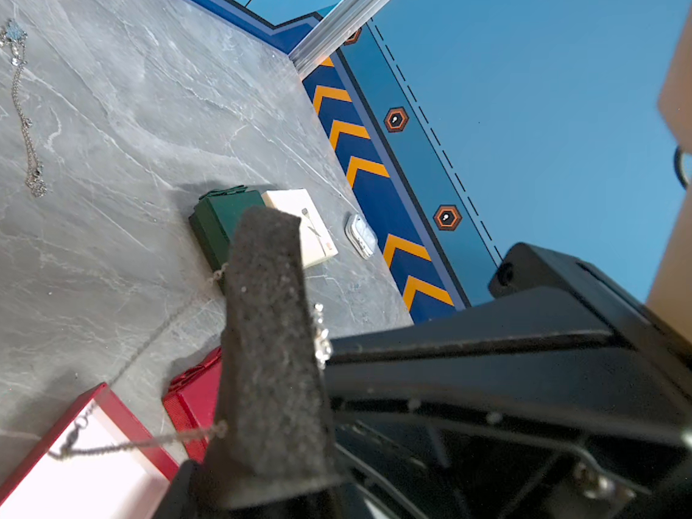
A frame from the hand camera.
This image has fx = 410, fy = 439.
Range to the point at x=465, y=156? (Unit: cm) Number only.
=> 76.0
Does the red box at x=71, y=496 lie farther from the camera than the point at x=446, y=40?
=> Nope.
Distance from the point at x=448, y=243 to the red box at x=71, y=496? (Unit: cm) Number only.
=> 67.4
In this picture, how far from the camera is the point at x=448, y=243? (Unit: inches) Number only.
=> 30.6
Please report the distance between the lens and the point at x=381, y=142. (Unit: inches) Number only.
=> 32.0
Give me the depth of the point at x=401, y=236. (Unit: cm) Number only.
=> 80.8
